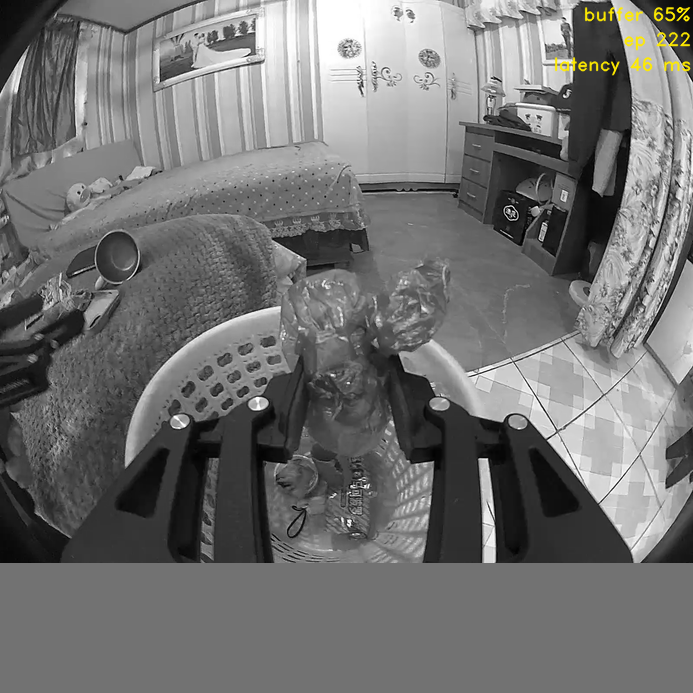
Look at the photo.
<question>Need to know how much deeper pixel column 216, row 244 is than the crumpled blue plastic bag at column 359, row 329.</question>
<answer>28.1 cm</answer>
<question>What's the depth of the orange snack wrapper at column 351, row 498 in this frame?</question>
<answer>25.0 cm</answer>
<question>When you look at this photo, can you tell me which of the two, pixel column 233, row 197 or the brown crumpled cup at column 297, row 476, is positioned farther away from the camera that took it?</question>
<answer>pixel column 233, row 197</answer>
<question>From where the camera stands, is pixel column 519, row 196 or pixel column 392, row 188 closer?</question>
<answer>pixel column 519, row 196</answer>
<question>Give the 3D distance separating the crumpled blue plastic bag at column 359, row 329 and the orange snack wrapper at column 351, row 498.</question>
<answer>28.5 cm</answer>
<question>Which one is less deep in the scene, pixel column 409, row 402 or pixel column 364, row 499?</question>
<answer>pixel column 409, row 402</answer>
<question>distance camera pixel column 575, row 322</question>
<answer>84.0 cm</answer>
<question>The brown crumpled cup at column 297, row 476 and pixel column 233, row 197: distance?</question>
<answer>96.2 cm</answer>
